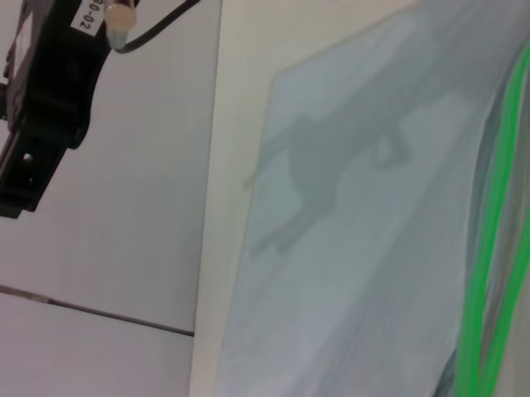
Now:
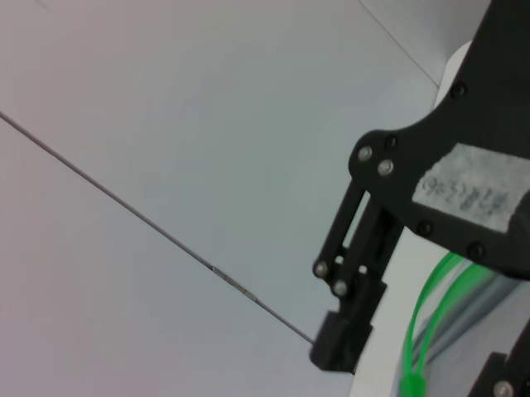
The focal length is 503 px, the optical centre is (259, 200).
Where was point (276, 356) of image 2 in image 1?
[100, 353]
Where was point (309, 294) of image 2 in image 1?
[125, 271]
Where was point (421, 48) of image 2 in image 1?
out of view
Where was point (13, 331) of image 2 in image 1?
out of view
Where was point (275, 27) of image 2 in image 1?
out of view
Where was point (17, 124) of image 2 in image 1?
out of view
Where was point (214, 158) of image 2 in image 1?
out of view
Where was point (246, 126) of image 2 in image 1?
out of view
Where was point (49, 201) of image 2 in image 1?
out of view
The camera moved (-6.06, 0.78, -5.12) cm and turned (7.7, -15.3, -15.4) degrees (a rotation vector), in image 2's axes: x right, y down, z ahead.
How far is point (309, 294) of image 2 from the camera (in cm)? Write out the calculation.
In image 1: (125, 271)
Lens distortion: small
With the camera's turn undone = (125, 271) rotated by (-7.7, 15.3, 15.4) degrees = (237, 317)
Shift in x = 237 - 309 = -72 px
Pixels from centre = 237 - 259 = -22 px
Depth = (focal length * move right - pixels from centre * move ahead) / shift = (503 * (-6.06) - (-22) * (-5.12)) / (-72) = (-3048.18 - 112.64) / (-72) = -3160.82 / (-72) = 43.9 cm
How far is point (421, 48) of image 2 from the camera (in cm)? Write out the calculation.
In image 1: out of view, so can't triangulate
Depth: about 62.9 cm
